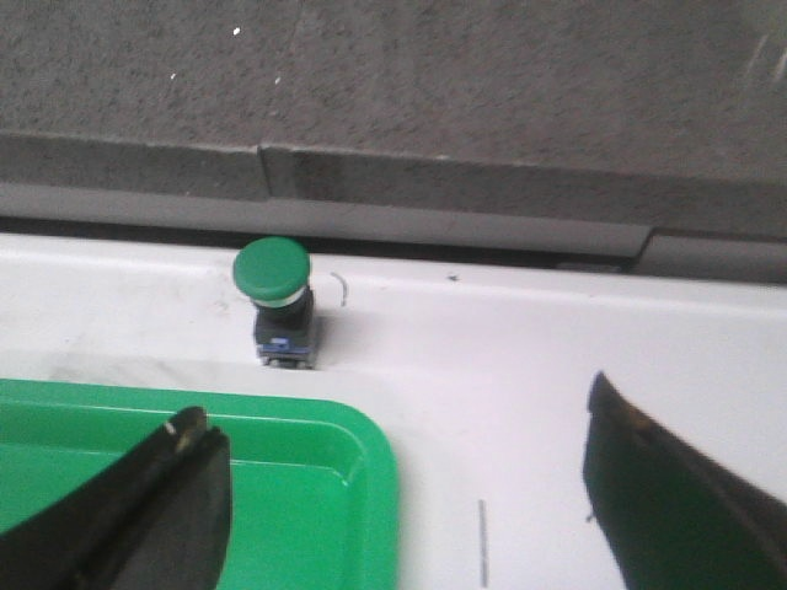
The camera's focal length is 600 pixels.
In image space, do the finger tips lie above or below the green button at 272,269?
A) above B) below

B

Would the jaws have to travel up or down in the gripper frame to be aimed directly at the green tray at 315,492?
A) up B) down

B

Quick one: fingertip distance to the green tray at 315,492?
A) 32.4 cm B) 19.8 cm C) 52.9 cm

B

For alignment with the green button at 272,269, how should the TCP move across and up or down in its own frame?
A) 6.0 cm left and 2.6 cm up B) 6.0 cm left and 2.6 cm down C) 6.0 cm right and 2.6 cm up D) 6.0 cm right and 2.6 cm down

B

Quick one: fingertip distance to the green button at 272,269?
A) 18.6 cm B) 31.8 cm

A

